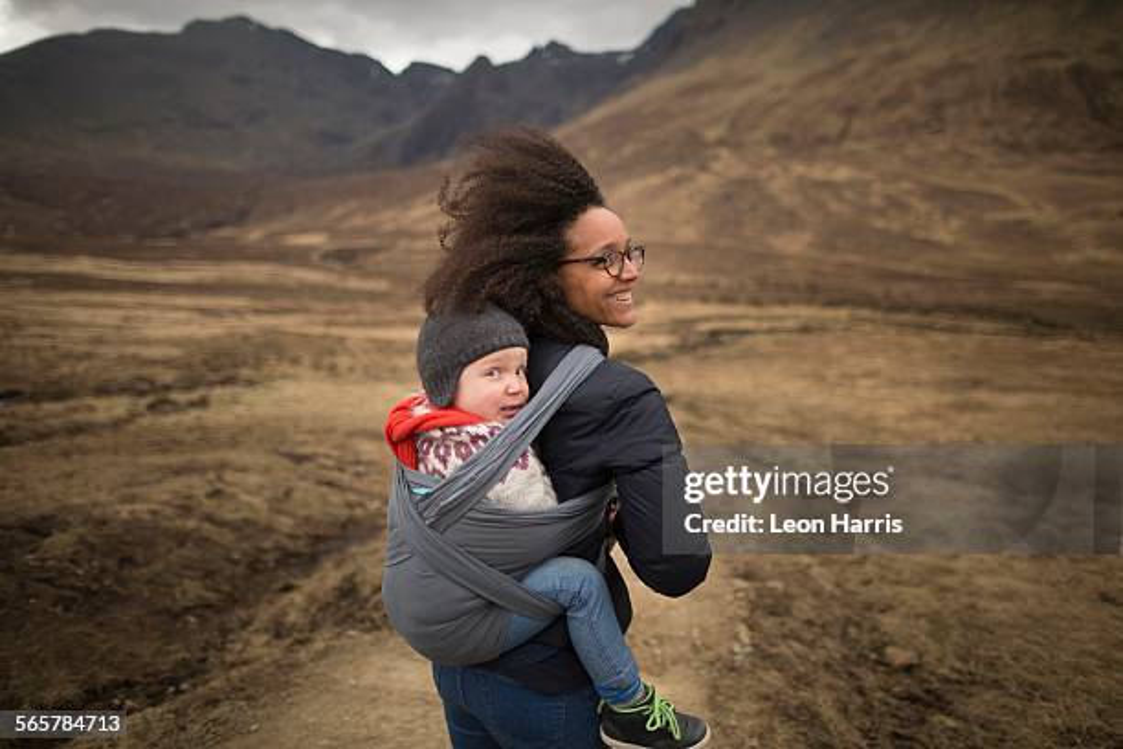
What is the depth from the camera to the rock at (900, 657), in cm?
361.9
